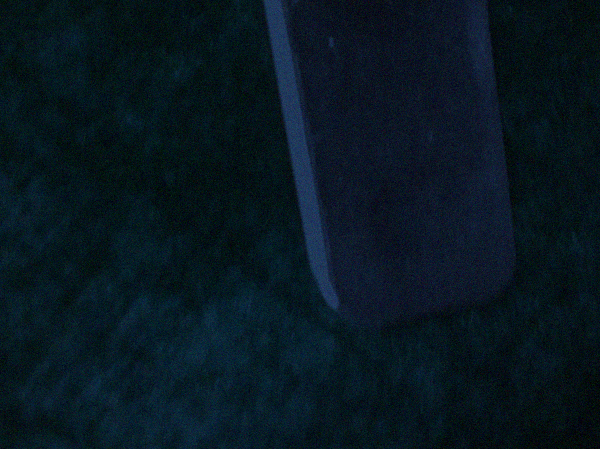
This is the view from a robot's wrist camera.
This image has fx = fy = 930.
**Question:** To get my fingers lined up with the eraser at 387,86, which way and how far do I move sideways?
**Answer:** It's 19 millimetres to the right.

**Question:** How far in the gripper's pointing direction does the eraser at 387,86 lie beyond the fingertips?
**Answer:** 135 millimetres.

